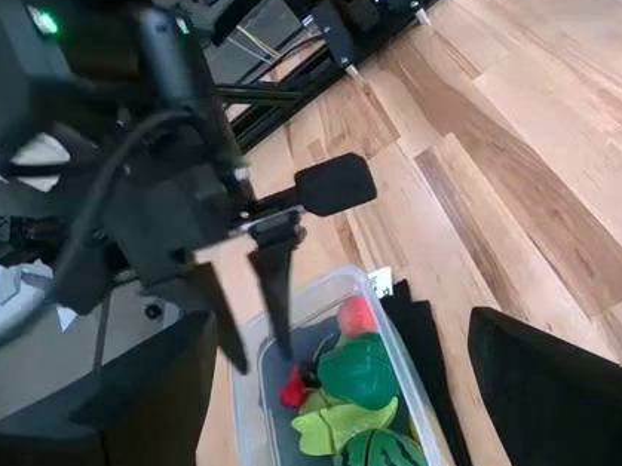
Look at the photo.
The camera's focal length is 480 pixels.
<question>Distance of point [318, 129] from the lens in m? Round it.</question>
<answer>0.61m</answer>
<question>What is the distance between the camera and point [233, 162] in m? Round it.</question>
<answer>0.23m</answer>
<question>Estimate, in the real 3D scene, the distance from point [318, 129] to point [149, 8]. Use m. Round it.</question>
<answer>0.42m</answer>
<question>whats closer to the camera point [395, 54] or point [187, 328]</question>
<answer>Point [187, 328]</answer>
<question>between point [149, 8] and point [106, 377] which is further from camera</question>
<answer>Point [149, 8]</answer>
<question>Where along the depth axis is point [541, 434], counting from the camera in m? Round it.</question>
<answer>0.08m</answer>
